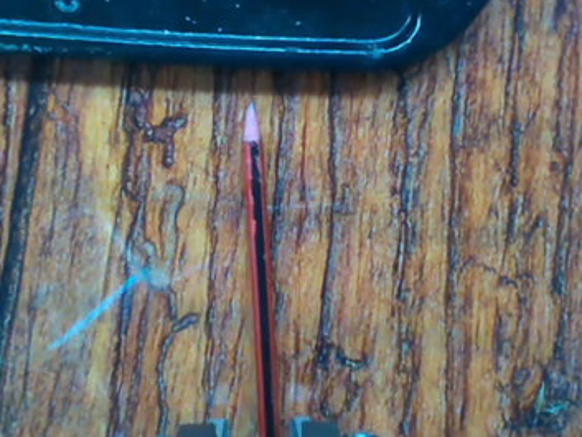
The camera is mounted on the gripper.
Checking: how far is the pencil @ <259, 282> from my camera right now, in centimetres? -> around 26.8 cm
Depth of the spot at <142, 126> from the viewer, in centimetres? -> around 26.6 cm
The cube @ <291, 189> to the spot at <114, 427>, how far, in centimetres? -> I don't see any cube in this image.
